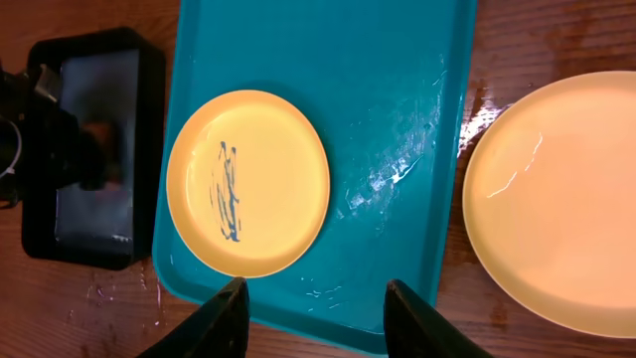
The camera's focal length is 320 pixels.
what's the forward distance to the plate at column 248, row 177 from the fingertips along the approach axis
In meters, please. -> 0.233 m ahead.
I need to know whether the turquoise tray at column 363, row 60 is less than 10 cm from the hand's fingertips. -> No
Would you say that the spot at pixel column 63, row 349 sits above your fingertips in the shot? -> No.
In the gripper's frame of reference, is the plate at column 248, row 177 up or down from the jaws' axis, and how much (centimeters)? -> Go 6.8 cm down.
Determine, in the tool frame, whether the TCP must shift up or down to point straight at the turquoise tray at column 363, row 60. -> Shift up.
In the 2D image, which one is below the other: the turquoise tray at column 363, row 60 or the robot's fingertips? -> In the 2D image, the robot's fingertips are below the turquoise tray at column 363, row 60.
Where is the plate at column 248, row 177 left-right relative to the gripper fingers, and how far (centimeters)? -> About 7.0 cm to the left.
